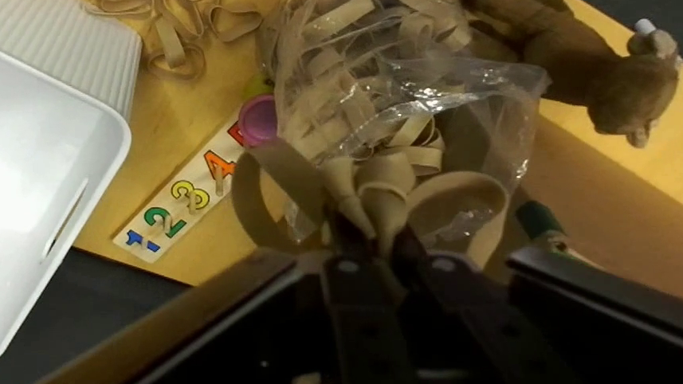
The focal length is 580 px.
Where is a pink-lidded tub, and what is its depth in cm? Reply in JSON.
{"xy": [259, 119], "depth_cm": 49.7}
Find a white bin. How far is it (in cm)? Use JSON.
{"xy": [18, 14], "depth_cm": 39.3}
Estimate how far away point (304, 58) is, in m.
0.358
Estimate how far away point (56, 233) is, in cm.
49.5
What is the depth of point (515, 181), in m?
0.316
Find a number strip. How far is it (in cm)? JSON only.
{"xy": [187, 193], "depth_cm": 59.0}
